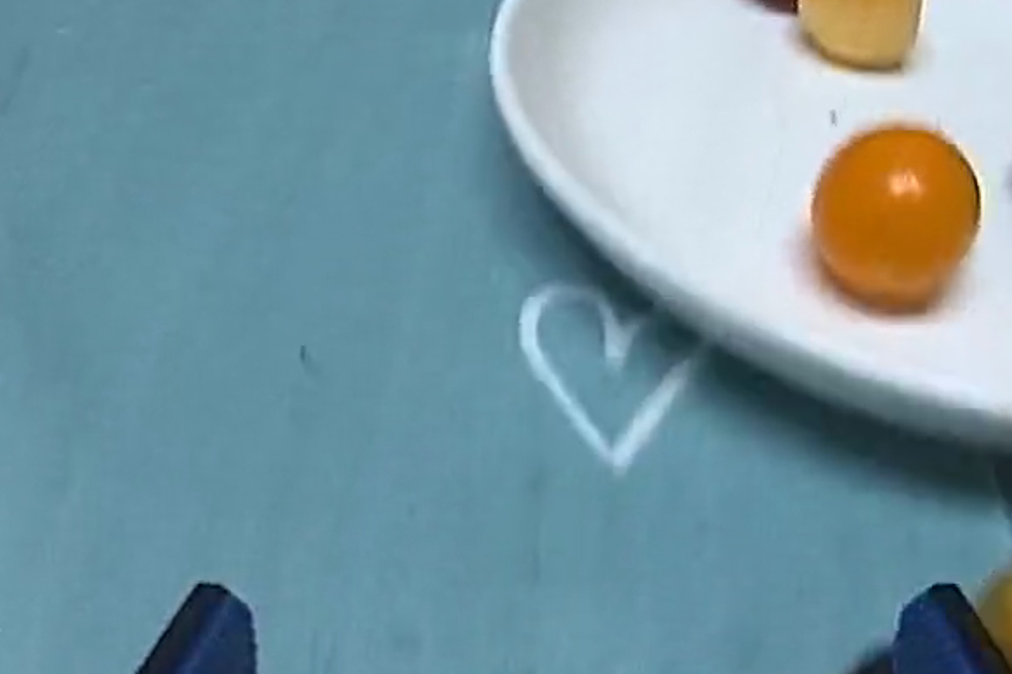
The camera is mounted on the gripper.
Could you tell me whether the smooth orange fruit seen at 894,205 would fit into a gap 0.057 m wide? -> yep
Order the smooth orange fruit seen at 894,205 and the white plate seen at 672,110 by distance to the camera: which is closest? Reply in plain English. -> The smooth orange fruit, by the look of it.
Measure how far the smooth orange fruit seen at 894,205 and the white plate seen at 672,110 are from each other. Reply in plain English. -> Just about 0.09 m.
